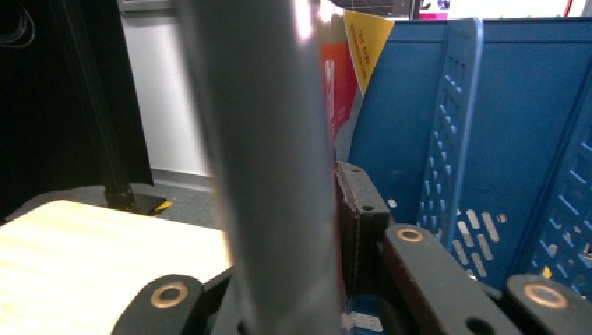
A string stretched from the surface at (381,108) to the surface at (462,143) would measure 10 cm.
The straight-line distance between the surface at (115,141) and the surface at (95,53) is 39 cm.
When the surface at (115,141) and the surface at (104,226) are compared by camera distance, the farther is the surface at (115,141).
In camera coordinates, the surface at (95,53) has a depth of 128 cm.
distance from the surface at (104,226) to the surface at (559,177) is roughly 54 cm
